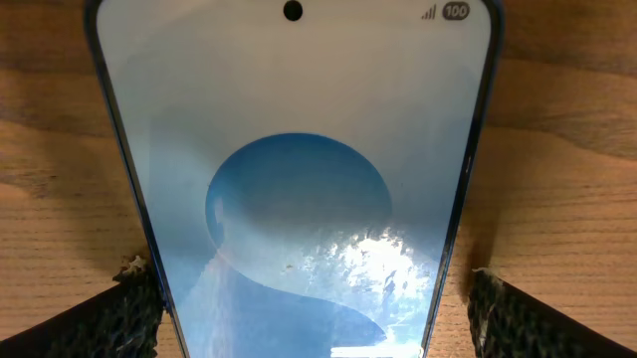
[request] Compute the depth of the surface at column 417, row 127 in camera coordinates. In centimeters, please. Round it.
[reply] 7
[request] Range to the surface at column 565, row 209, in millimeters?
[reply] 88
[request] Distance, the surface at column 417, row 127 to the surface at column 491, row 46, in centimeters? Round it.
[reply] 2
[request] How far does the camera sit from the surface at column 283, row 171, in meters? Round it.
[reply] 0.07
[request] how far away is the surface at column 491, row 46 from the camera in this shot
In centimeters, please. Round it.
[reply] 6
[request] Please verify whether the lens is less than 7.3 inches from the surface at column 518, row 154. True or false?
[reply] True.
